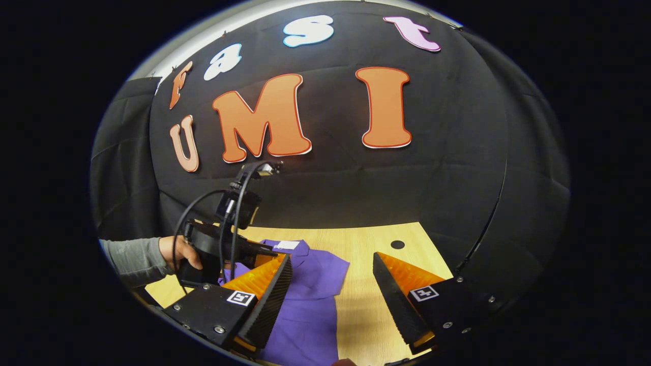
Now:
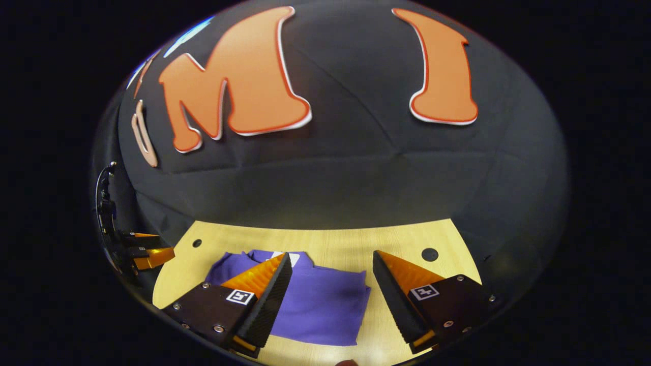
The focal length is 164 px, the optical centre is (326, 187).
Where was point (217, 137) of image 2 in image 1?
[258, 155]
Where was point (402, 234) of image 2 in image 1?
[377, 231]
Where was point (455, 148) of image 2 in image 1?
[400, 162]
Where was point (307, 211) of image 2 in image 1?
[307, 210]
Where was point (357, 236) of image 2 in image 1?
[342, 232]
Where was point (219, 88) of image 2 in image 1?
[263, 127]
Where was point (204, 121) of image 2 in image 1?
[251, 145]
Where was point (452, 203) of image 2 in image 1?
[414, 205]
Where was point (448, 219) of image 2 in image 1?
[417, 222]
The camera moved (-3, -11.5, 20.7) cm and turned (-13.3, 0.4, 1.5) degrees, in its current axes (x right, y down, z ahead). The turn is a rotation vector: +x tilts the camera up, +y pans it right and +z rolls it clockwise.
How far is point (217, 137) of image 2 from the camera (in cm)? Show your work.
In image 1: (258, 155)
Lens distortion: too large to triangulate
Depth ≈ 24.5 cm
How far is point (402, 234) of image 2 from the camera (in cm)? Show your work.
In image 1: (377, 231)
Lens distortion: too large to triangulate
Depth ≈ 45.2 cm
